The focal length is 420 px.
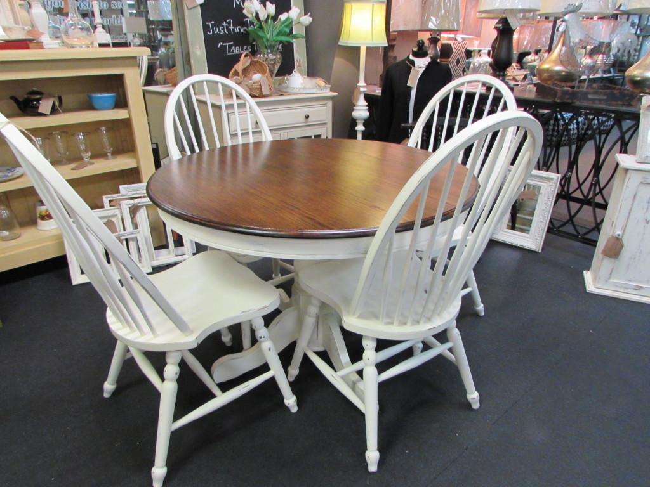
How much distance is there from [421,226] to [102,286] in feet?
2.61

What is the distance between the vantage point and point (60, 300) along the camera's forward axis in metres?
1.99

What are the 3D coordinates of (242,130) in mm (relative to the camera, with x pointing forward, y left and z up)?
(2402, 473, 643)

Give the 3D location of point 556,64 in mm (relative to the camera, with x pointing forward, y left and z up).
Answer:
(2475, -1360, 1054)

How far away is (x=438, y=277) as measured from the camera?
1057 millimetres

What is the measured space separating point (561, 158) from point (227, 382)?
159 inches

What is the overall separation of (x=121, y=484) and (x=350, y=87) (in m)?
2.82

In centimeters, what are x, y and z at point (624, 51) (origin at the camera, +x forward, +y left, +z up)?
(361, -257, 165)

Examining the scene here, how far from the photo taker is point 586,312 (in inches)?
76.0

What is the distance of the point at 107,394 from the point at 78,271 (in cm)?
90

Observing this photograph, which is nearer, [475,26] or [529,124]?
[529,124]

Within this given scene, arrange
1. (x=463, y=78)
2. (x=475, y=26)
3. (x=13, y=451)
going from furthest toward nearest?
1. (x=475, y=26)
2. (x=463, y=78)
3. (x=13, y=451)

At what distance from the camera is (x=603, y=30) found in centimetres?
430

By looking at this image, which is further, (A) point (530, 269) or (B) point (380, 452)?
(A) point (530, 269)

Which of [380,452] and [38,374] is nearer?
[380,452]

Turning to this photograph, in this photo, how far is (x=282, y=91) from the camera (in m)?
2.60

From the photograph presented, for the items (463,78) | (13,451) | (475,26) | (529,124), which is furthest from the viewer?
(475,26)

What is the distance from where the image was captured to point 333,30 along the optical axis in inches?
116

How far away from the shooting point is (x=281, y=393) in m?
1.48

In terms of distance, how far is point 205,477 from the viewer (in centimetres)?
120

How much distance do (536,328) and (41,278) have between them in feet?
7.91

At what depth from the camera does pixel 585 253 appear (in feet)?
8.03

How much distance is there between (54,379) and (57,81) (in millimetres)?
1504
